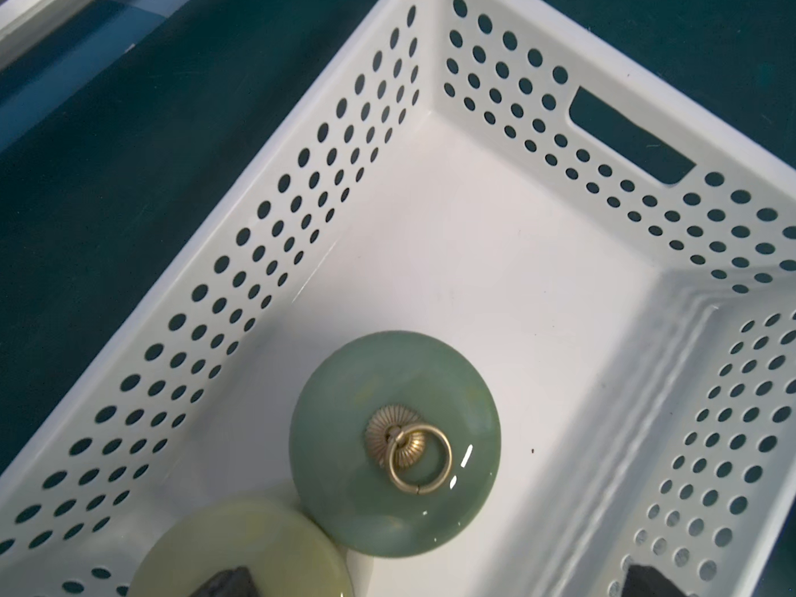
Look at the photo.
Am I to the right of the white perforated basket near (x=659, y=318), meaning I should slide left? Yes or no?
No
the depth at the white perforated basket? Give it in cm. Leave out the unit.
25
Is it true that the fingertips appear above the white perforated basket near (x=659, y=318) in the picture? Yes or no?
No
